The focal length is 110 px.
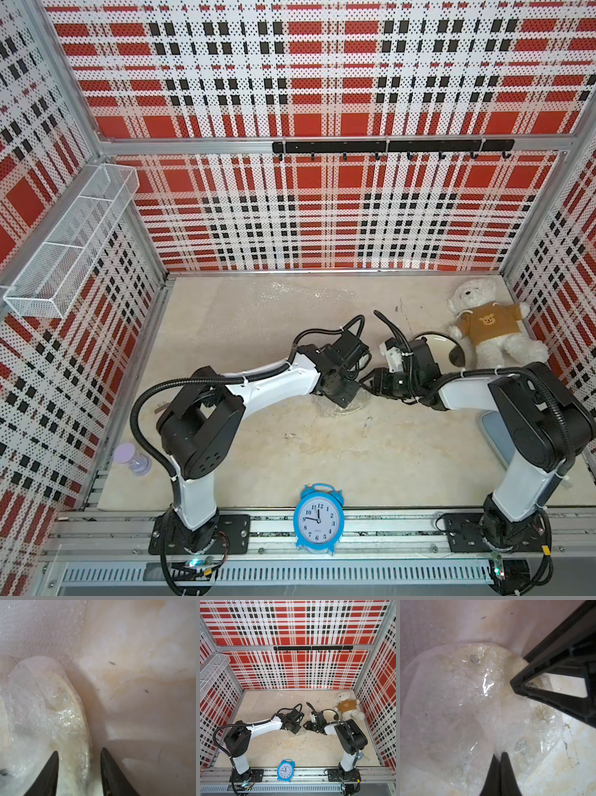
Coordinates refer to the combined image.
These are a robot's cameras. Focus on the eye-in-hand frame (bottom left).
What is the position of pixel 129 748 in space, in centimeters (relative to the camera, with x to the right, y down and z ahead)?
(2.3, 3.6, 9.0)

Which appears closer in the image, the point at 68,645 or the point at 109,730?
the point at 109,730

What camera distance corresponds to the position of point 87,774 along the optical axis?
10.2 centimetres

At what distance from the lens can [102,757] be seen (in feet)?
0.30

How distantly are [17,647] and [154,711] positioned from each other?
25.3 centimetres

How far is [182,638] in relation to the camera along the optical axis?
0.247ft

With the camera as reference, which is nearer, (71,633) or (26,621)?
(71,633)

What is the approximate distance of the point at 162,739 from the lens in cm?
8.1

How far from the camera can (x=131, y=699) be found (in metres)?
0.09

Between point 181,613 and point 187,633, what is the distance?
0.50 inches

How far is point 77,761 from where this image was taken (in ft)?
0.35

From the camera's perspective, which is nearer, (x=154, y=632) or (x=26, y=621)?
(x=154, y=632)

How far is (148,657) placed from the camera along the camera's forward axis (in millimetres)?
83

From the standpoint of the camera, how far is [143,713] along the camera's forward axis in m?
0.09

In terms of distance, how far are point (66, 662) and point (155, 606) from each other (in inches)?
3.42

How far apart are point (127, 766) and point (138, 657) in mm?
77

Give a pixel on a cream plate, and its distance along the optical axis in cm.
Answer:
[72,718], 10.6 cm

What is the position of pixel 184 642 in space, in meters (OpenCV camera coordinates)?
(0.049, -0.030, 0.075)
